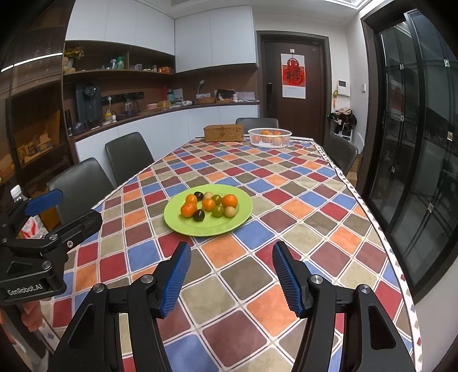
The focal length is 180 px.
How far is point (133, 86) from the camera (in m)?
1.490
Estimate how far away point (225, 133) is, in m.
1.072
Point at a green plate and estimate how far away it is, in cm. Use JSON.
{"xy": [212, 225], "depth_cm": 39.0}
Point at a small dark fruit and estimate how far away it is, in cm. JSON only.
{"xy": [199, 215], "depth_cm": 39.2}
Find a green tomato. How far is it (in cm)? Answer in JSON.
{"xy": [218, 211], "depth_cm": 40.5}
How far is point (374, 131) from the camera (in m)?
1.307
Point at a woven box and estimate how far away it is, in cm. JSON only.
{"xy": [231, 132], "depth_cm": 106.3}
